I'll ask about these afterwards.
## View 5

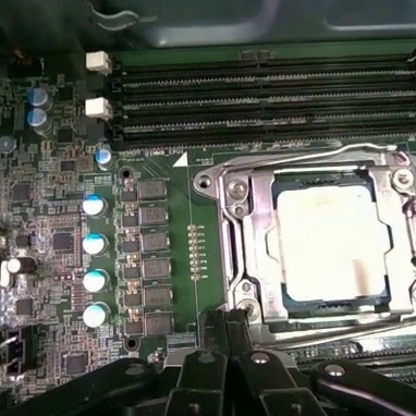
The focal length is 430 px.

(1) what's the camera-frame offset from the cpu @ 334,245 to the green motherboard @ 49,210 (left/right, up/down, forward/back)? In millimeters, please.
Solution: 114 left / 13 up / 7 forward
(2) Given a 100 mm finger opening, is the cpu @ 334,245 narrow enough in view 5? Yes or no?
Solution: Yes.
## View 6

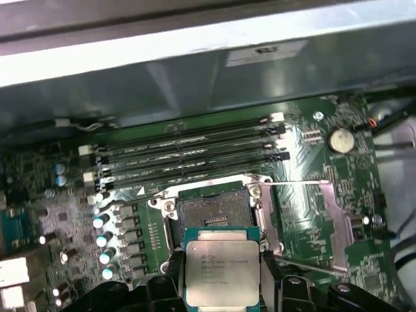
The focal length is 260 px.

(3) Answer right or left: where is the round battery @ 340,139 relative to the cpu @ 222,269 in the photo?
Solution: right
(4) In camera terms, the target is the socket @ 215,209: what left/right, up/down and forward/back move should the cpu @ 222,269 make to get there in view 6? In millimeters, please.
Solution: 2 left / 24 up / 59 forward
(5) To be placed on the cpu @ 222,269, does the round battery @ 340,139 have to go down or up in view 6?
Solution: down
